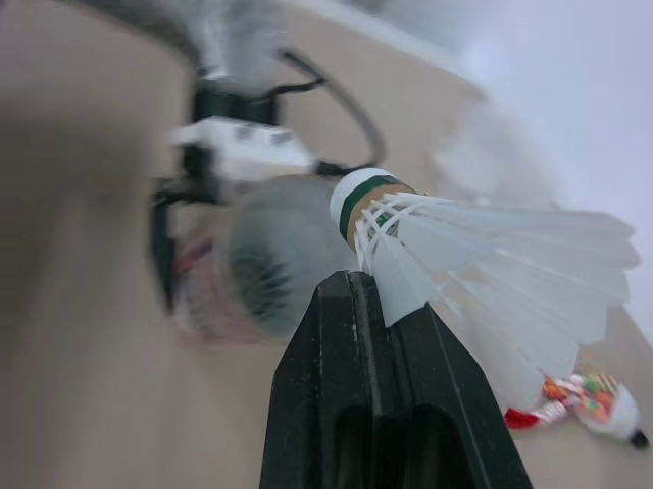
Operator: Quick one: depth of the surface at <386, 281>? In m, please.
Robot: roughly 0.077 m
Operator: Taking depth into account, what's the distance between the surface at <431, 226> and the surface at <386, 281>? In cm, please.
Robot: roughly 1.9 cm
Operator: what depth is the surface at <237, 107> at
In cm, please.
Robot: roughly 24.0 cm
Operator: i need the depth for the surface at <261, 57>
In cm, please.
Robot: roughly 24.5 cm
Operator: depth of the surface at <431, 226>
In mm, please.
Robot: roughly 88 mm
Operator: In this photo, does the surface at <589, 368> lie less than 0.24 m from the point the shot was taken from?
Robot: no
